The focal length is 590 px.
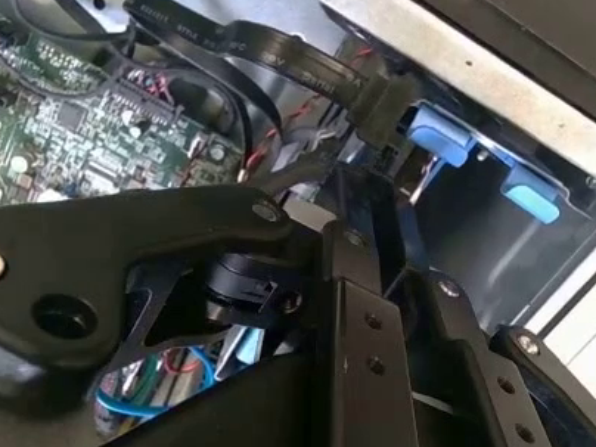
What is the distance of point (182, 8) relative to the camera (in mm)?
156

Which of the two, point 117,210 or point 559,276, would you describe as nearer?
point 117,210

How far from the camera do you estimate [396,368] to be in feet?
0.281

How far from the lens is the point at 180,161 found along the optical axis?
0.309 metres

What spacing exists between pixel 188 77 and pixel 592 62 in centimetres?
19.9

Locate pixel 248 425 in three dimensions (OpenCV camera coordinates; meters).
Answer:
(-0.006, 0.026, 0.075)

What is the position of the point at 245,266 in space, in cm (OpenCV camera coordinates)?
(-0.9, 0.8, 10.6)

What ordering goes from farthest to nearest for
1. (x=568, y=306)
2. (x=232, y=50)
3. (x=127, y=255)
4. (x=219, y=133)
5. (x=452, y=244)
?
1. (x=219, y=133)
2. (x=452, y=244)
3. (x=568, y=306)
4. (x=232, y=50)
5. (x=127, y=255)

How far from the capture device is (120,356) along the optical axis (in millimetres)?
93

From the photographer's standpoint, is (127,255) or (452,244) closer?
(127,255)

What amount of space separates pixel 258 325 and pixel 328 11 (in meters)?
0.089

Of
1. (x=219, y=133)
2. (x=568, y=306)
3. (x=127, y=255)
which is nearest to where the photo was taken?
(x=127, y=255)

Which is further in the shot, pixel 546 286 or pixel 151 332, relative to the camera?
pixel 546 286

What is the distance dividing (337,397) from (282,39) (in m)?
0.069

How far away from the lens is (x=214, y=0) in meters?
0.198

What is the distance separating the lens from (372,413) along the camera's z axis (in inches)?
2.96

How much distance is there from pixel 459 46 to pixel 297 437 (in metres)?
0.094

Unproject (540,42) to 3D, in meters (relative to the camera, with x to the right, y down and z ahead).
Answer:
(0.055, -0.041, 0.128)

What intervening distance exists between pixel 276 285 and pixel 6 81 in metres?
0.248

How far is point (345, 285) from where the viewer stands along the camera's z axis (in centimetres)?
9.9

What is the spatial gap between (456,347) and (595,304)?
0.293 m

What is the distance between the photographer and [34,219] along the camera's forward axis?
8.3 cm

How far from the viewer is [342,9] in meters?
0.129
